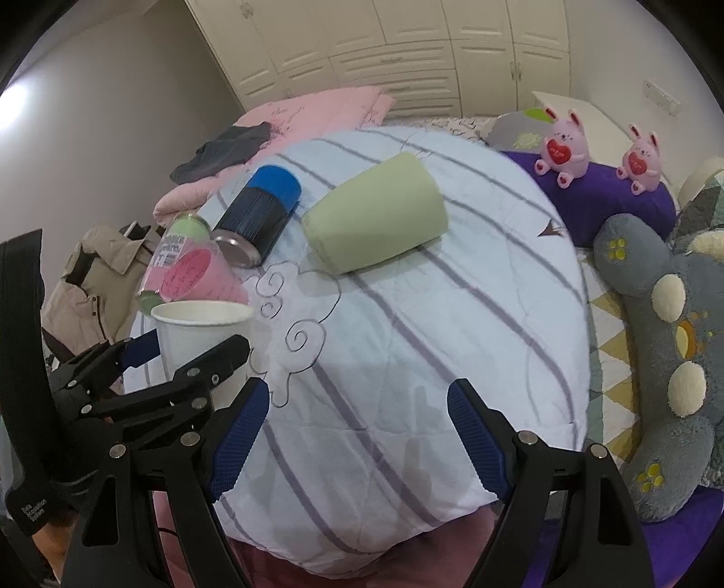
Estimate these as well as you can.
In this image, the depth of the pale green cup located at (376, 222) is roughly 19.4 cm.
The segment joining the pale green cup located at (376, 222) and the spot at pixel (230, 324) has a length of 12.1 cm.
Looking through the camera, the spot at pixel (340, 354) is about 20.1 cm away.
Measured point to point, the spot at pixel (350, 74) and the spot at pixel (352, 354) are 193.2 cm apart.
Comparing the spot at pixel (350, 74) with the spot at pixel (574, 222), the object at greater depth is the spot at pixel (350, 74).
The distance between the camera and the spot at pixel (356, 433) comes out to 16.8 cm.
Along the camera's viewing axis, the spot at pixel (230, 324) is 15.3 cm out.
Relative to the spot at pixel (429, 421), the spot at pixel (352, 354) is further back by 4.0 cm.
